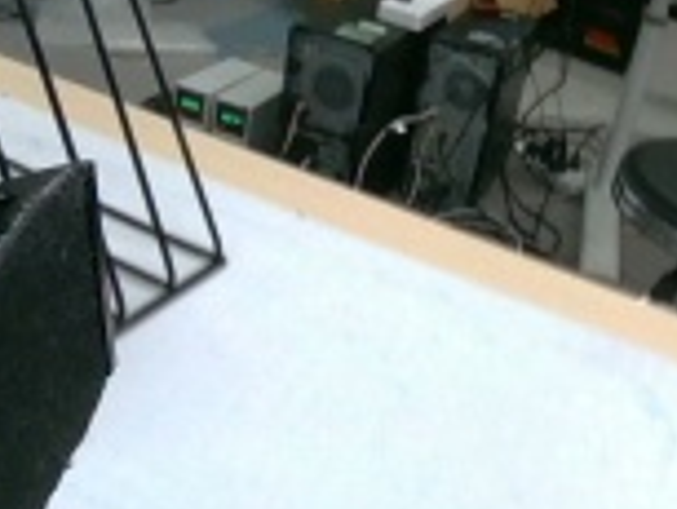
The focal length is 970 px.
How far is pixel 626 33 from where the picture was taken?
9.154 ft

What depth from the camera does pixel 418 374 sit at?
39.2 cm

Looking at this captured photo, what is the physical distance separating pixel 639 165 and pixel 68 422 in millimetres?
1176

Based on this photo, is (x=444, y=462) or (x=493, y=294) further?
(x=493, y=294)

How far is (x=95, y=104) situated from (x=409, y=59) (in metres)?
1.194

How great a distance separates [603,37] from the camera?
111.60 inches

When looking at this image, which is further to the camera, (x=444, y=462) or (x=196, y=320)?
(x=196, y=320)

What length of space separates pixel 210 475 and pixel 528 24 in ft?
5.826

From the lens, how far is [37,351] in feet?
0.285

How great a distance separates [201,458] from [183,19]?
247.5 centimetres

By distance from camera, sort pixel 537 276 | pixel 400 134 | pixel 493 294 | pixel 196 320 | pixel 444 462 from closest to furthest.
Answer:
pixel 444 462
pixel 196 320
pixel 493 294
pixel 537 276
pixel 400 134

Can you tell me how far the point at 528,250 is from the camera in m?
1.807

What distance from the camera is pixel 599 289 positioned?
50.2cm

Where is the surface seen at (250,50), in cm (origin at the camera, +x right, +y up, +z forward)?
(-23.2, 54.2, 253.2)

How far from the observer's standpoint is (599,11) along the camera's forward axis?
2805 millimetres

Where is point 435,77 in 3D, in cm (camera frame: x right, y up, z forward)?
(18.3, 33.2, 177.3)

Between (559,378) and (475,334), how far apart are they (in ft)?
0.135

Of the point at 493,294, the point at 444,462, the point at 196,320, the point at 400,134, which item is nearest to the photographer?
the point at 444,462

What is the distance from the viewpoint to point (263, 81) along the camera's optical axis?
1941 mm

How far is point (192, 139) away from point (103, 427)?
267mm

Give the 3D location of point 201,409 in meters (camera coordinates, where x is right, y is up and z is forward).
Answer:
(-0.049, -0.055, 0.358)

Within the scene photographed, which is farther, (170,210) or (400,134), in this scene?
(400,134)

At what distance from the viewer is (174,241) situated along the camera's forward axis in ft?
1.462
